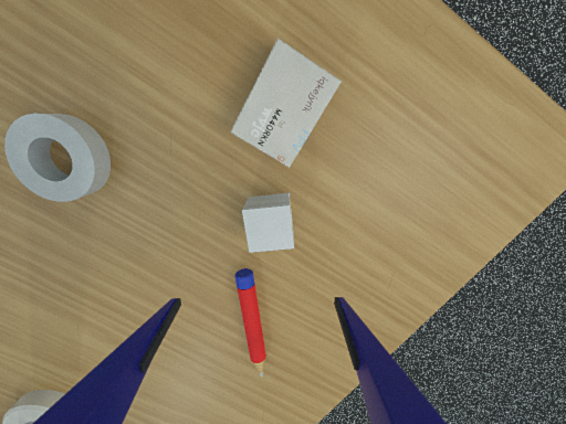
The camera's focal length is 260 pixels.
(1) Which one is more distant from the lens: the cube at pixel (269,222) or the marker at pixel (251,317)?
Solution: marker
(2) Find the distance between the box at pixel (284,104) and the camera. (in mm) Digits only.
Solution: 167
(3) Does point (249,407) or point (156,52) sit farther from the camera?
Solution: point (249,407)
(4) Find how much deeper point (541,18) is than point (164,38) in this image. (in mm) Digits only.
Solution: 503
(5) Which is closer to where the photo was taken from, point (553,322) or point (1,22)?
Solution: point (1,22)
